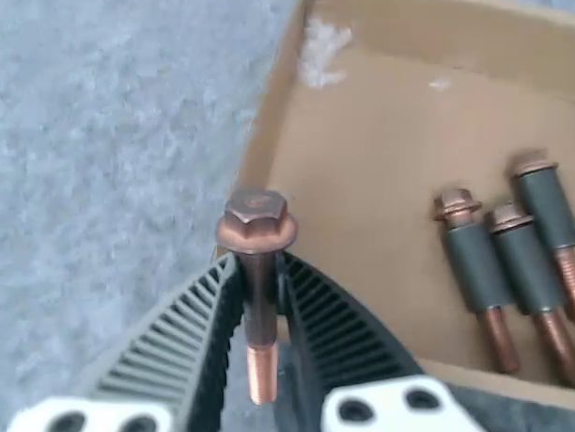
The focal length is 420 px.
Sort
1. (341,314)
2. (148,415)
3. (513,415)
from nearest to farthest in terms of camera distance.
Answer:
(148,415) < (341,314) < (513,415)

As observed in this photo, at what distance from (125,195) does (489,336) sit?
0.168 m

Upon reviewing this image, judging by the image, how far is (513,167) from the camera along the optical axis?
7.82 inches

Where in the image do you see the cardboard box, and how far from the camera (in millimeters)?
[368, 159], 198 millimeters

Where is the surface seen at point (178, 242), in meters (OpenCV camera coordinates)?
(-0.048, 0.012, 0.187)

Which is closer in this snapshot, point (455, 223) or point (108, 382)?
point (108, 382)

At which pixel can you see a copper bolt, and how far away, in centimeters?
(256, 223), 10.4 centimeters

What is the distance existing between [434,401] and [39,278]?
0.169m

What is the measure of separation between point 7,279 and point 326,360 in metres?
0.157

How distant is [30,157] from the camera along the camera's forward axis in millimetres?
198

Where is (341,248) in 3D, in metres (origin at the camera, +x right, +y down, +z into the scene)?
(0.024, 0.014, 0.186)

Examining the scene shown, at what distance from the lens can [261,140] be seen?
0.183 m

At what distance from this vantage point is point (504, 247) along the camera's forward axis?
17.6 cm

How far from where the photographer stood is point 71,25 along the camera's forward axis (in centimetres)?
22.0

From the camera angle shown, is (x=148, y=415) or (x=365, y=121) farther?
(x=365, y=121)

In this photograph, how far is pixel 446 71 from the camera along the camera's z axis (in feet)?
0.697

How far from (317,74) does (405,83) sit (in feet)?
0.145

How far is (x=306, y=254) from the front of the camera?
185mm

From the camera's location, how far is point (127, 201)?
19.2cm
